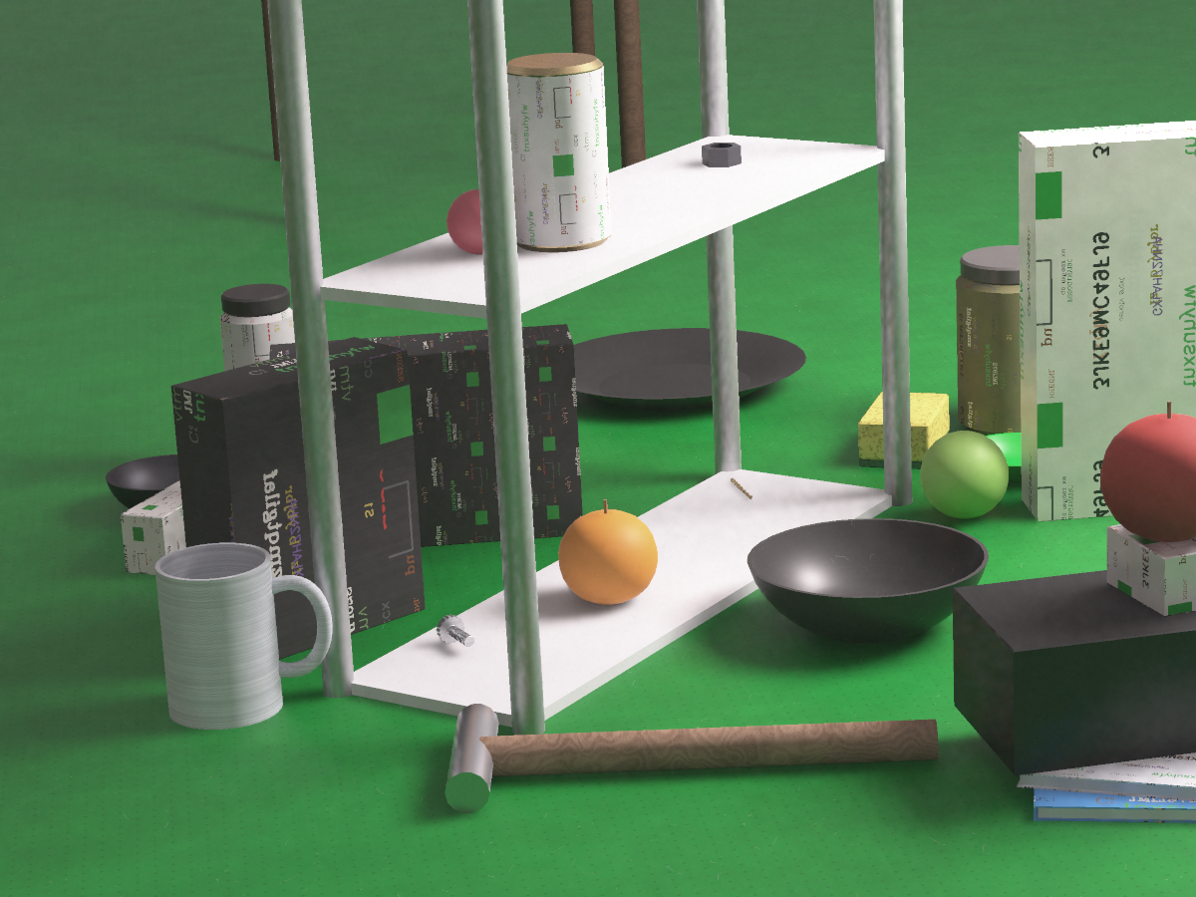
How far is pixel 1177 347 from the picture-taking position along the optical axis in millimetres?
2257

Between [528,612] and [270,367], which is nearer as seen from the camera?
[528,612]

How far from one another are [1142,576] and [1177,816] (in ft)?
0.495

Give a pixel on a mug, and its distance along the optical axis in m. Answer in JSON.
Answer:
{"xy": [228, 634], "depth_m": 1.951}

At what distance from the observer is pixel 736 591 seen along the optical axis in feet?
7.051

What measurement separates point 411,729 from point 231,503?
20.6 centimetres

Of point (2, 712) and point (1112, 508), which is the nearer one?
point (1112, 508)

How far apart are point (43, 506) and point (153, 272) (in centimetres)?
80.4

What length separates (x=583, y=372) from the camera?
2714mm

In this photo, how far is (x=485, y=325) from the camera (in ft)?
9.624

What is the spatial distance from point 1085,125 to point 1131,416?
1.517 meters

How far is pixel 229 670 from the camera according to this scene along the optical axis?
1.958 metres

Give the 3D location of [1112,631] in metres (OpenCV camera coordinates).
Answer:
(0.303, 0.108, 1.787)

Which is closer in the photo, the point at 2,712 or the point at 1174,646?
the point at 1174,646

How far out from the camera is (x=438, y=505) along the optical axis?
7.523ft

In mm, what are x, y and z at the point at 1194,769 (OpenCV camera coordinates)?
(350, 189, 1784)

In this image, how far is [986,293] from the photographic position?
246.1 centimetres

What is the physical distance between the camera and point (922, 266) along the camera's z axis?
3.074 meters
